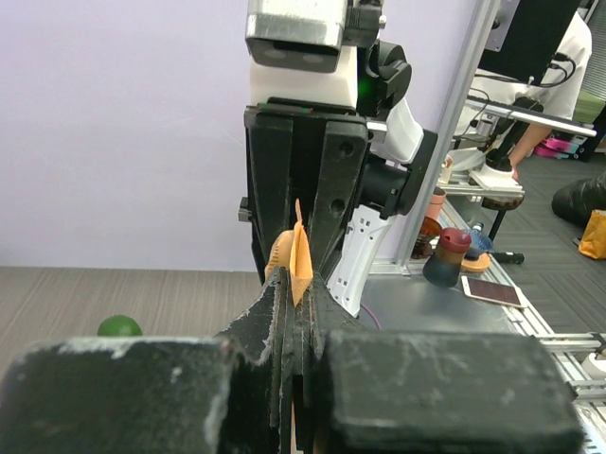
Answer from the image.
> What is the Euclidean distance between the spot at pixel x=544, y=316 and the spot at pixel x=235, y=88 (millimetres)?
around 2203 millimetres
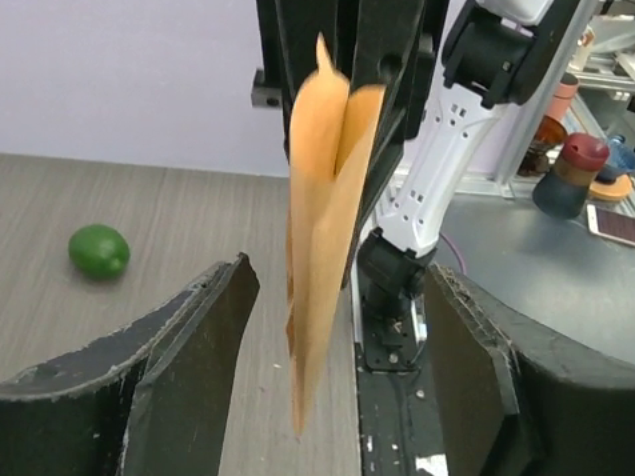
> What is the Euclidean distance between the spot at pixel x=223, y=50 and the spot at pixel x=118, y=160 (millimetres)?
around 283 millimetres
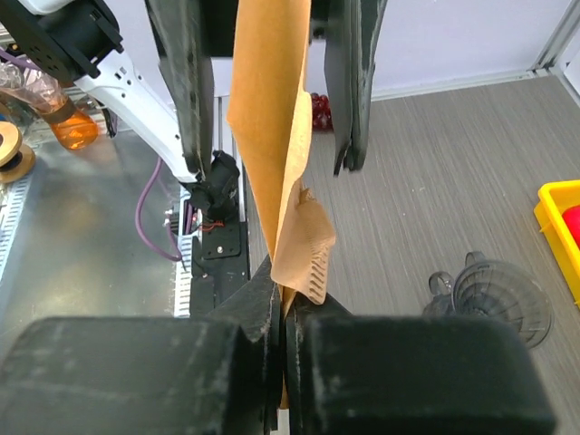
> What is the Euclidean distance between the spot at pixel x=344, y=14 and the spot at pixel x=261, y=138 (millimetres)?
around 76 millimetres
